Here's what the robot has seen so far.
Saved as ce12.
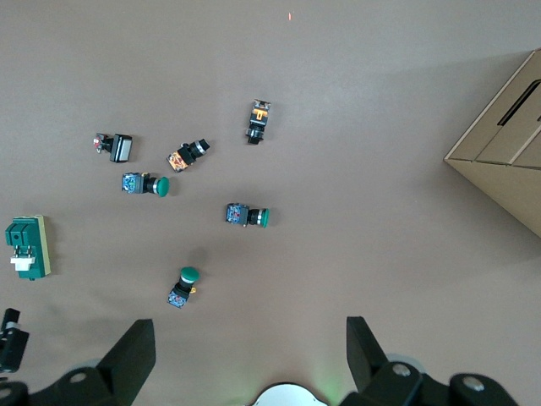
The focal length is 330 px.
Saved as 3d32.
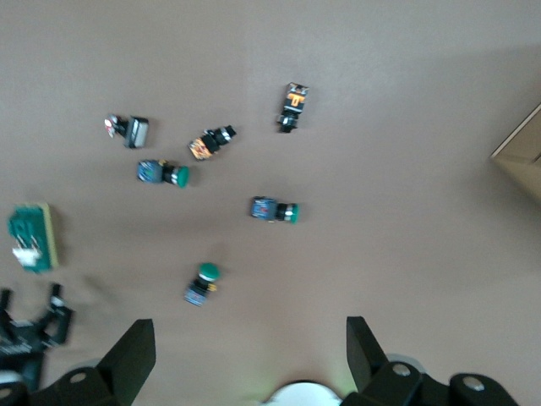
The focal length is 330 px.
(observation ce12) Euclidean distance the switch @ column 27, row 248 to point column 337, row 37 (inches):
27.2
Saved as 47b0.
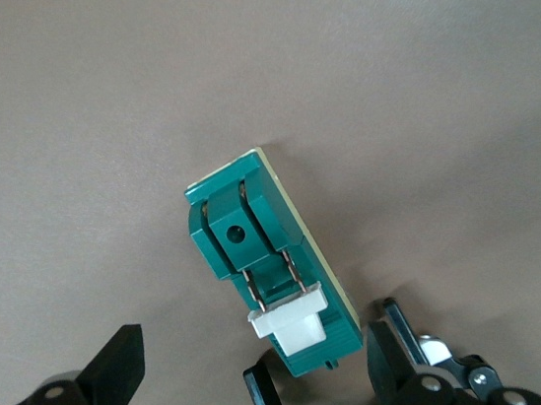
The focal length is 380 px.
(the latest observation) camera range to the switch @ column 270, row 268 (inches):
7.7
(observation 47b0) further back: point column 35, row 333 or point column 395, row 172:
point column 35, row 333
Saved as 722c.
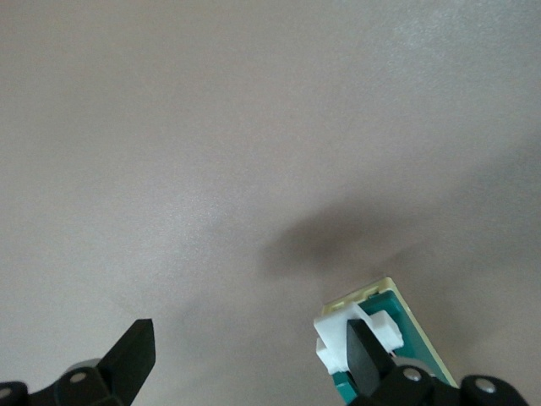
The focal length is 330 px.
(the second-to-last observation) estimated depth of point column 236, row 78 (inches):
8.2
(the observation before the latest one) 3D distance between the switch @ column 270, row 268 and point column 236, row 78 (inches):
4.1
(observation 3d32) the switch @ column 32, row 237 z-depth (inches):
21.7
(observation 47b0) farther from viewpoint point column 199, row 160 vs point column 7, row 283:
point column 7, row 283
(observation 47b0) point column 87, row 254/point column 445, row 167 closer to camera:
point column 445, row 167
